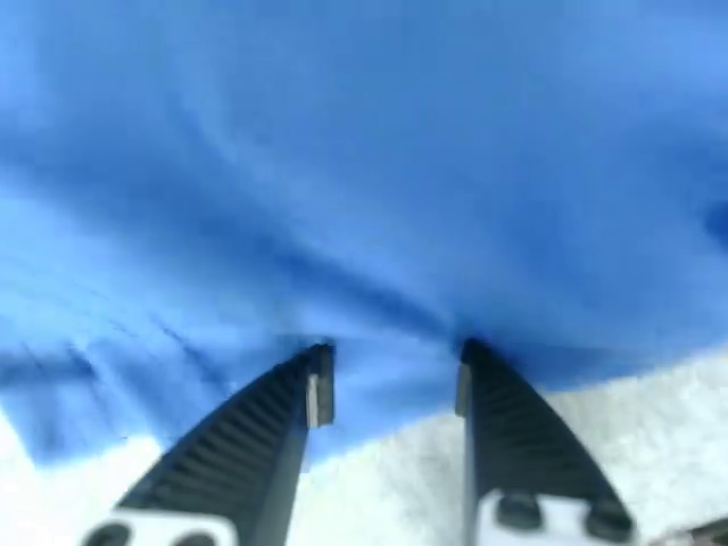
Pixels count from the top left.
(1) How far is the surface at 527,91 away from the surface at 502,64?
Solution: 0.7 cm
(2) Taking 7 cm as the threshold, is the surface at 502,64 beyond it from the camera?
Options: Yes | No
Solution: Yes
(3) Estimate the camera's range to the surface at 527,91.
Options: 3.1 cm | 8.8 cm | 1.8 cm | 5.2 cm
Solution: 8.8 cm
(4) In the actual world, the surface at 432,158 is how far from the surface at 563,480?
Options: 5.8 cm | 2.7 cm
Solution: 5.8 cm
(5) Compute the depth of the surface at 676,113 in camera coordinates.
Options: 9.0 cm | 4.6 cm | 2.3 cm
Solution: 9.0 cm
